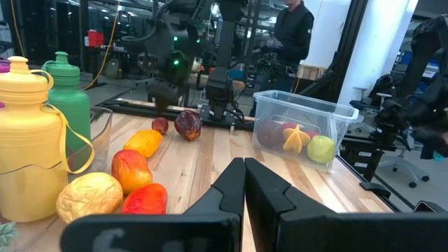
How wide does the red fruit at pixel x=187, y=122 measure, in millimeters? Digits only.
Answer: 84
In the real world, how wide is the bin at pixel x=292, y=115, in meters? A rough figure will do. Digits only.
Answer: 0.22
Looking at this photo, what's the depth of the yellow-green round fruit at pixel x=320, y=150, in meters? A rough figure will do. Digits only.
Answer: 0.55
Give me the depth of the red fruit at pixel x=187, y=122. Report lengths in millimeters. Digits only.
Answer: 613
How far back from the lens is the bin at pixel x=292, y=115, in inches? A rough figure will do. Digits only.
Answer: 22
